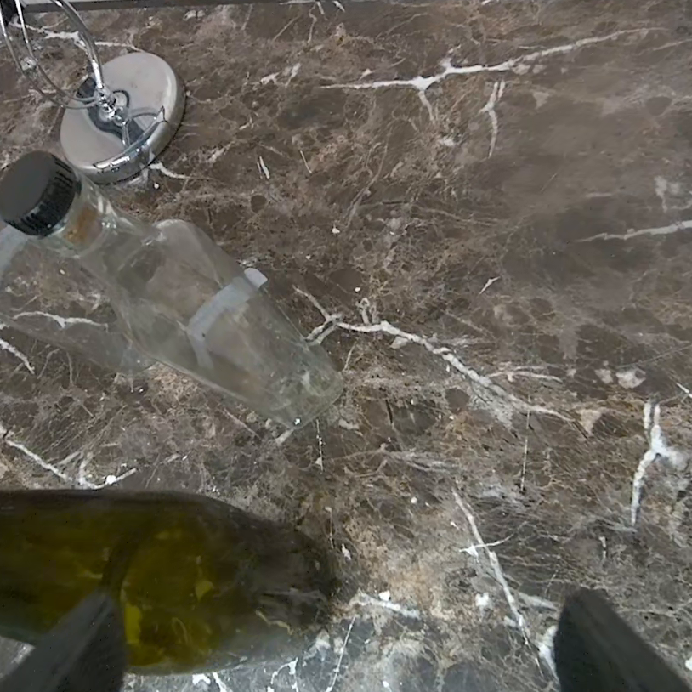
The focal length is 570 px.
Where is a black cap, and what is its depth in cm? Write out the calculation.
Position in the image: (38, 190)
Opposite edges: (17, 229), (54, 156)
Size in the image = sqrt((54 - 17)**2 + (229 - 156)**2) = 82 px
Physical size ~ 2.7 cm
Distance from the camera = focal length * physical size / size in the image = 570 * 2.7 / 82 = 18.8 cm
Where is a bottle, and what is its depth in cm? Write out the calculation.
Position in the image: (197, 317)
Opposite edges: (130, 341), (204, 236)
Size in the image = sqrt((204 - 130)**2 + (341 - 236)**2) = 128 px
Physical size ~ 5.8 cm
Distance from the camera = focal length * physical size / size in the image = 570 * 5.8 / 128 = 25.8 cm
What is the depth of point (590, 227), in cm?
41.2
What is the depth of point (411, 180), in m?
0.475
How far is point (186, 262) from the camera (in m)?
0.260
